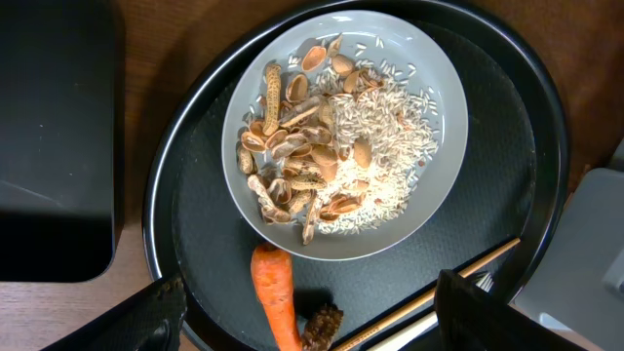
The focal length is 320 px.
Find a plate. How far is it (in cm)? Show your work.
Location: (410, 50)
Edges: (253, 226), (436, 44)
Apparent size = √((436 - 253)² + (226 - 44)²) = 258 px
Physical size ≈ 18.3 cm
Distance from the camera = focal length · physical size / apparent size = 320 · 18.3 / 258 = 22.7 cm
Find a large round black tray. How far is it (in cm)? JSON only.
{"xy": [503, 203], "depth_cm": 30.1}
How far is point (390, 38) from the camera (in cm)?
21.9
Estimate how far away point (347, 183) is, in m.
0.240
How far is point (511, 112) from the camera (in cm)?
27.1
